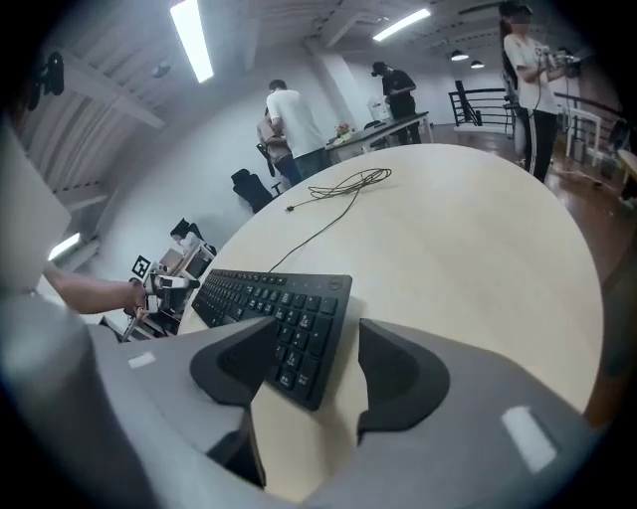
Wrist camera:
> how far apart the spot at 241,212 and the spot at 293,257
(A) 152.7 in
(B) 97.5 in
(B) 97.5 in
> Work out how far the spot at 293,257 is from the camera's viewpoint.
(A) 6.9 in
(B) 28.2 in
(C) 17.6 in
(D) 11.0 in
(D) 11.0 in
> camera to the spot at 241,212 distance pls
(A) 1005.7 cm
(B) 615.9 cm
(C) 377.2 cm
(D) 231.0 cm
(D) 231.0 cm
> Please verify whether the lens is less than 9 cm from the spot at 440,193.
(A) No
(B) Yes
(A) No
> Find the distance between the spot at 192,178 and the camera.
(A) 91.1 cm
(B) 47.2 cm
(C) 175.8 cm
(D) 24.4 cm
(C) 175.8 cm
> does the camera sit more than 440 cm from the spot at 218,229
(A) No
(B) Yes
(A) No
